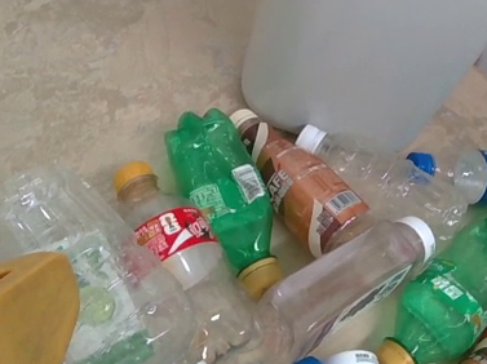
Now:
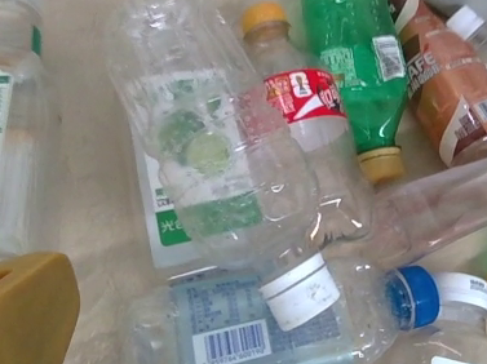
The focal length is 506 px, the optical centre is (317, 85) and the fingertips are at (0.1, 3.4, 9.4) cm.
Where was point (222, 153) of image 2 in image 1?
[108, 303]
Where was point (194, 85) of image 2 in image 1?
[72, 249]
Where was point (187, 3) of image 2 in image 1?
[54, 178]
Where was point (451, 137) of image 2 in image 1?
[315, 235]
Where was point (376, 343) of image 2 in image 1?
out of view
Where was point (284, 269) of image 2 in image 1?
out of view
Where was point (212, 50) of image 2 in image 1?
[83, 214]
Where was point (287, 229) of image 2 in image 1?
[169, 345]
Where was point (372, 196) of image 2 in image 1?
[253, 305]
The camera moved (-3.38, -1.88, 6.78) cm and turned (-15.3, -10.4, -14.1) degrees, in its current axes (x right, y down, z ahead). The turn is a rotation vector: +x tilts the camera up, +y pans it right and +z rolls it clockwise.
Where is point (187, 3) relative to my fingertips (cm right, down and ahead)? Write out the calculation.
Match in image 1: (54, 178)
Lens distortion: too large to triangulate
Depth by eye ≈ 23.6 cm
Right of the camera = (x - centre x) × depth / focal length = (187 - 317) × 23.6 / 506 = -6.1 cm
Down from the camera = (y - centre y) × depth / focal length = (3 - 85) × 23.6 / 506 = -3.8 cm
Offset = (right, down, depth) - fingertips = (-6.1, -3.8, 23.6) - (0.1, 3.4, 9.4) = (-6.2, -7.2, 14.2) cm
Between the fingers? no
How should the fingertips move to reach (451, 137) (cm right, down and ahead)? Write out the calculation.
Match in image 1: (315, 235)
Lens distortion: small
Corrected for the turn = (315, 235) rotated by (15.3, 10.4, 14.1) degrees = (386, 104)
Disparity in x = 386 - 451 = -65 px
Pixels from centre = 386 - 317 = 69 px
Depth = (focal length × move right - pixels from centre × move ahead) / disparity = (506 × (-3.38) - 69 × 6.78) / (-65) = (-1710.28 - 467.82) / (-65) = -2178.1 / (-65) = 33.5 cm
Right of the camera = (x - centre x) × depth / focal length = (451 - 317) × 33.5 / 506 = 8.9 cm
Down from the camera = (y - centre y) × depth / focal length = (137 - 85) × 33.5 / 506 = 3.4 cm
Offset = (right, down, depth) - fingertips = (8.9, 3.4, 33.5) - (0.1, 3.4, 9.4) = (8.8, 0.0, 24.1) cm
Between the fingers? no
